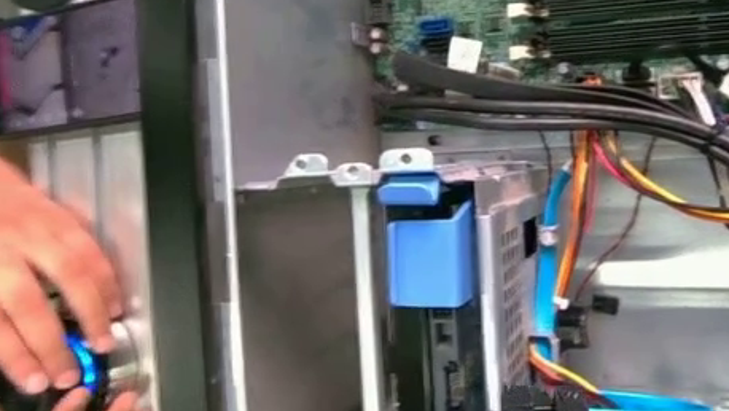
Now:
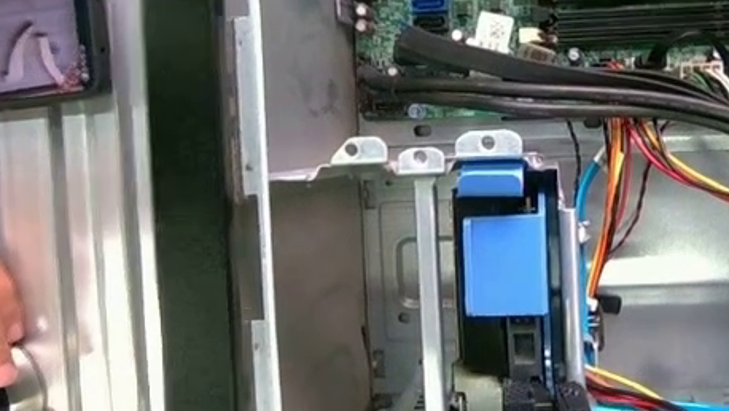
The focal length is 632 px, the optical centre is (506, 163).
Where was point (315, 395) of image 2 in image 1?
[317, 373]
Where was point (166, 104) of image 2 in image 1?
[155, 130]
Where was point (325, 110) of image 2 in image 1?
[339, 124]
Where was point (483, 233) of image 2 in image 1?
[406, 235]
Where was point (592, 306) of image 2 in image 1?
[562, 305]
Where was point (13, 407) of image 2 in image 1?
[113, 370]
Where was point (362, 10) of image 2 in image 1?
[376, 34]
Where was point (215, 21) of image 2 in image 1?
[191, 62]
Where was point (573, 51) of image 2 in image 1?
[563, 66]
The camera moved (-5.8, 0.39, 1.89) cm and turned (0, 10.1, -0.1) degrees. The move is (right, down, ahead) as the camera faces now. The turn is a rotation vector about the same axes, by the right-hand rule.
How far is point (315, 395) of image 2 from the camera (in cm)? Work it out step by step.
In image 1: (317, 373)
Lens distortion: small
Corrected for the turn = (317, 373) rotated by (0, -10.1, 0.1) degrees = (187, 388)
Disparity in x = 187 − 315 = -128 px
Pixels from centre = 187 − 506 = -319 px
Depth = (focal length × move right − pixels from centre × move ahead) / disparity = (632 × (-5.8) − (-319) × 1.89) / (-128) = (-3665.6 − (-602.91)) / (-128) = -3062.69 / (-128) = 23.9 cm
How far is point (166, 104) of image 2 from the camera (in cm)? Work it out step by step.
In image 1: (155, 130)
Lens distortion: small
Corrected for the turn = (155, 130) rotated by (0, -10.1, 0.1) degrees = (-8, 125)
Disparity in x = -8 − 166 = -174 px
Pixels from centre = -8 − 506 = -514 px
Depth = (focal length × move right − pixels from centre × move ahead) / disparity = (632 × (-5.8) − (-514) × 1.89) / (-174) = (-3665.6 − (-971.46)) / (-174) = -2694.14 / (-174) = 15.5 cm
